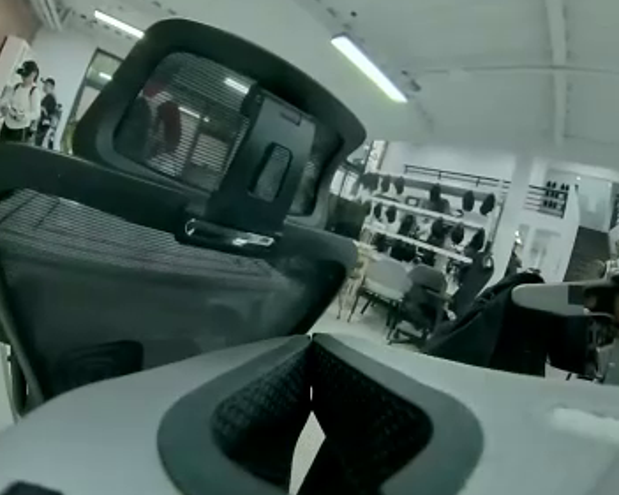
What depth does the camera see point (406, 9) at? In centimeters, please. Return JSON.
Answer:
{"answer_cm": 167.7}
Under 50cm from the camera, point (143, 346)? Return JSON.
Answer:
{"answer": true}
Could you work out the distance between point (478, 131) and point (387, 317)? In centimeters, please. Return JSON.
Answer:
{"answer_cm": 306.5}
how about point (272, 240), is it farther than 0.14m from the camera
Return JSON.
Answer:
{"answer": true}
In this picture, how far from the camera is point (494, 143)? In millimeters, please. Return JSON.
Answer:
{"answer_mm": 3249}
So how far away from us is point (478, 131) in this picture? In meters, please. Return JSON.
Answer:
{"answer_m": 3.377}
